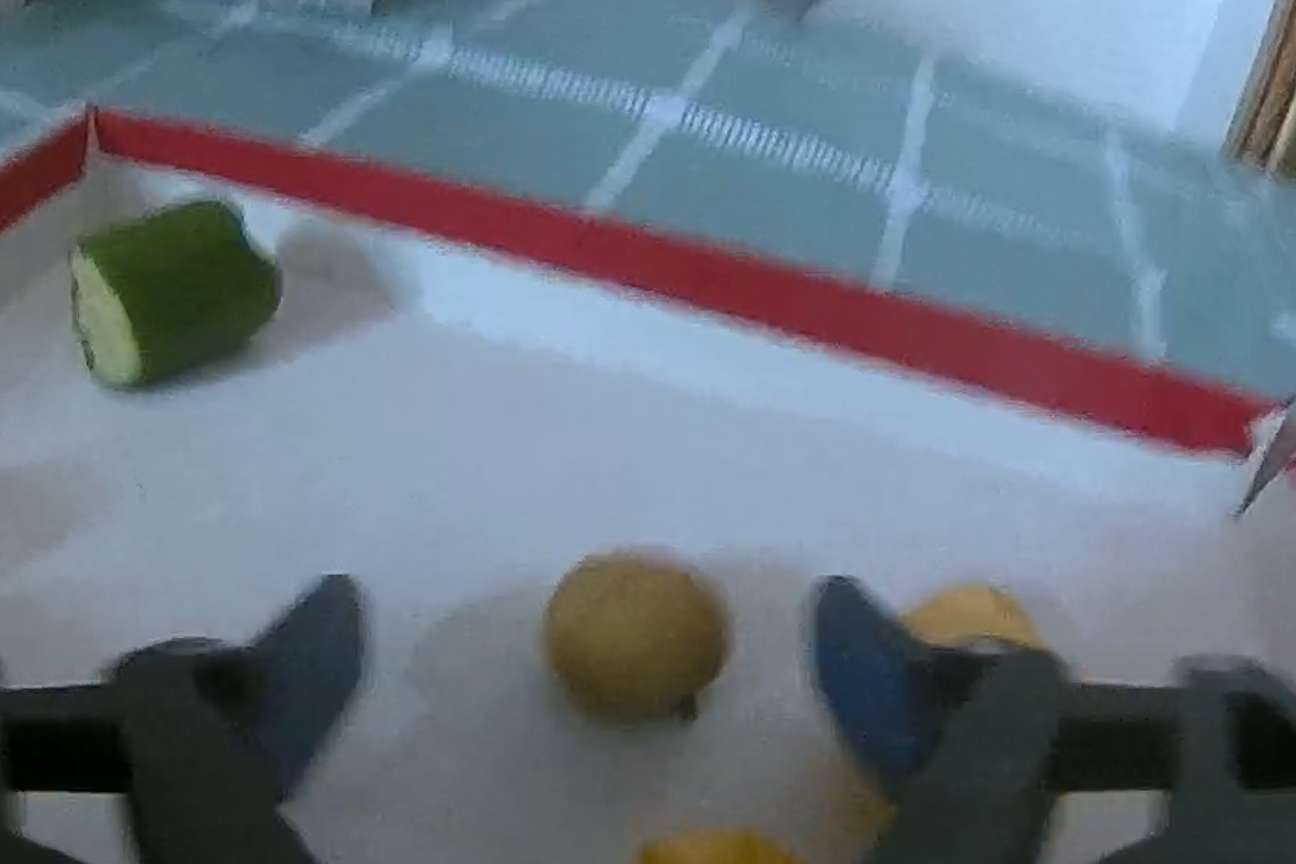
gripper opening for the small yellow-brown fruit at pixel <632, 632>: 1 in
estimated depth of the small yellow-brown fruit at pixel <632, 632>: 6 in
